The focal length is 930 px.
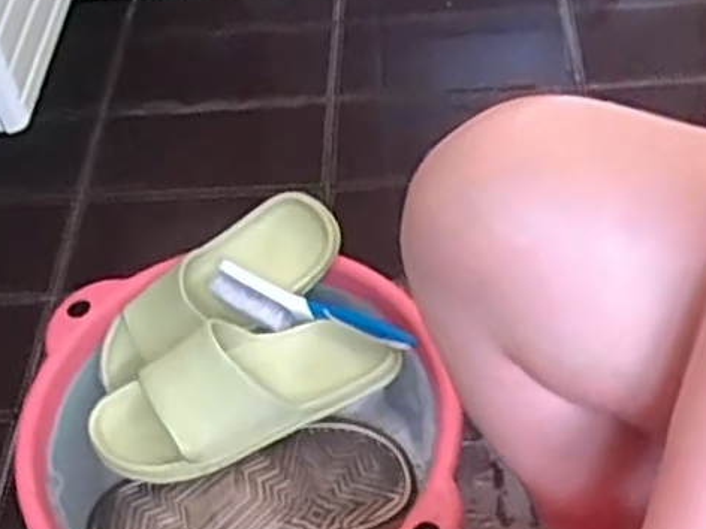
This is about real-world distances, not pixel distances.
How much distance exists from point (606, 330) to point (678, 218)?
0.06m

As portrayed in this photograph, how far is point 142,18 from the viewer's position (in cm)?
137.1

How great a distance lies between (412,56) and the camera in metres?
1.28

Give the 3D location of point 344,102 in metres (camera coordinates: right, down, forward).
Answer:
(-0.011, -0.205, 1.201)

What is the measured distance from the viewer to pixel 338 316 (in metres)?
0.77

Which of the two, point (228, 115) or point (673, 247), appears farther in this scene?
point (228, 115)

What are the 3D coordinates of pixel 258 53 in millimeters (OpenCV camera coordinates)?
(-138, -305, 1364)

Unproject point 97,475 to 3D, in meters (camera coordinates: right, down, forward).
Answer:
(-0.213, 0.177, 0.765)

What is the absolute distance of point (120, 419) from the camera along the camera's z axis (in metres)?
0.72

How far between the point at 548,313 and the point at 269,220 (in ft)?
1.45

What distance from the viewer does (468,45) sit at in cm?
132.2

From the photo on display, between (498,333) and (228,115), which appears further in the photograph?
(228,115)

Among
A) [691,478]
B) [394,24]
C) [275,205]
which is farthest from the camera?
[394,24]

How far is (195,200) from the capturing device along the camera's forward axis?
3.614 feet

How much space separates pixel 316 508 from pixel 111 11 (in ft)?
3.09

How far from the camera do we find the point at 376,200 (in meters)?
1.08

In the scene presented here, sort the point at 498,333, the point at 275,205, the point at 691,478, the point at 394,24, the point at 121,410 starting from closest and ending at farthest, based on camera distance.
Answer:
the point at 691,478
the point at 498,333
the point at 121,410
the point at 275,205
the point at 394,24

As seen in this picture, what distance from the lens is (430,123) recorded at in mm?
1294

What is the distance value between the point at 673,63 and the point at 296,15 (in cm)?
51.5

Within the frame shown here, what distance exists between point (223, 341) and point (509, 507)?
0.31 metres

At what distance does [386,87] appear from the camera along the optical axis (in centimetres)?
122.4

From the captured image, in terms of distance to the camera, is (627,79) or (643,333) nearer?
(643,333)
